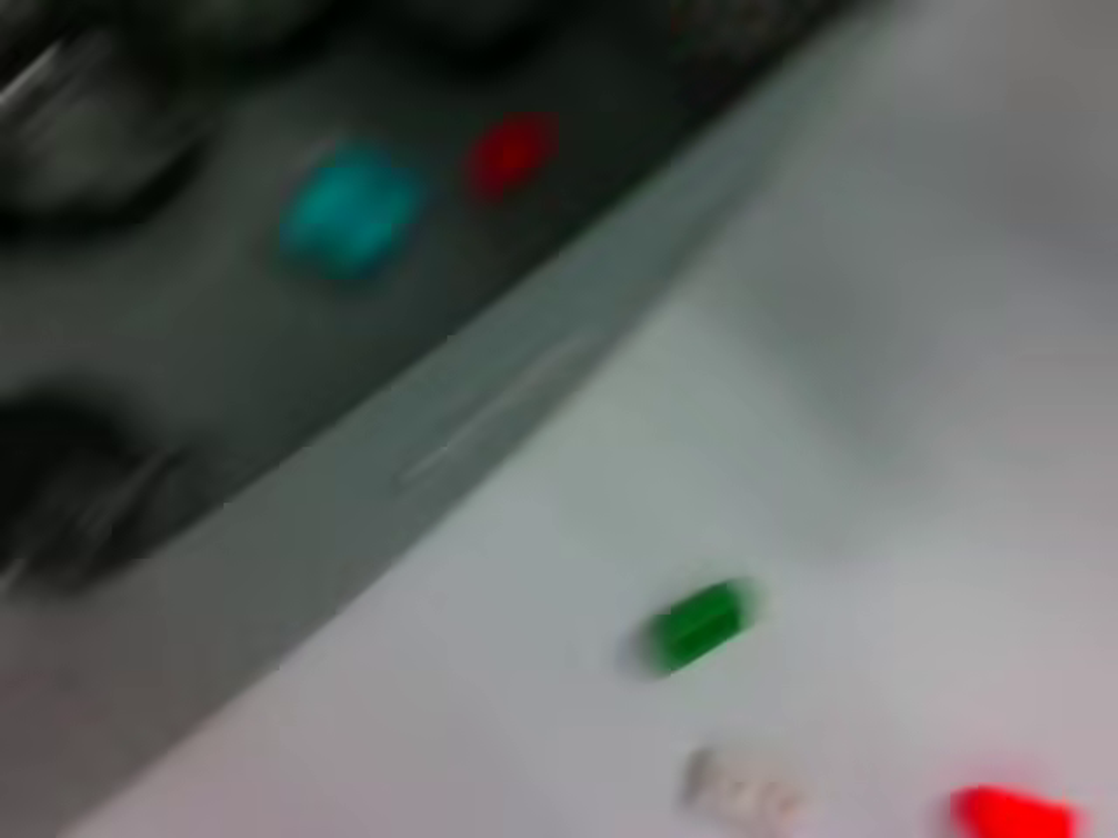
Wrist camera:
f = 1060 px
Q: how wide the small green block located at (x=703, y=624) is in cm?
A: Approximately 1.7 centimetres
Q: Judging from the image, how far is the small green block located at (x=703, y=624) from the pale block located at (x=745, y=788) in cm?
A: Approximately 4.8 centimetres
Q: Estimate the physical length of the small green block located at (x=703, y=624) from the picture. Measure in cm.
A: Approximately 3.6 centimetres
